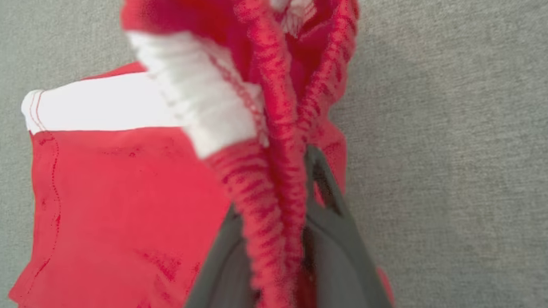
closer to camera: the surface at (419, 176) or the surface at (36, 95)?
A. the surface at (36, 95)
B. the surface at (419, 176)
B. the surface at (419, 176)
please estimate depth for the surface at (6, 68)
A. 0.744 meters
B. 0.499 meters
C. 0.335 meters
D. 0.225 meters
C. 0.335 meters
What's the distance from my viewpoint to the surface at (472, 165)?
A. 0.070 meters
B. 0.047 meters
C. 0.157 meters
D. 0.105 meters
C. 0.157 meters
Compute the depth of the surface at (399, 241) in camera coordinates.
A. 0.080 meters
B. 0.168 meters
B. 0.168 meters
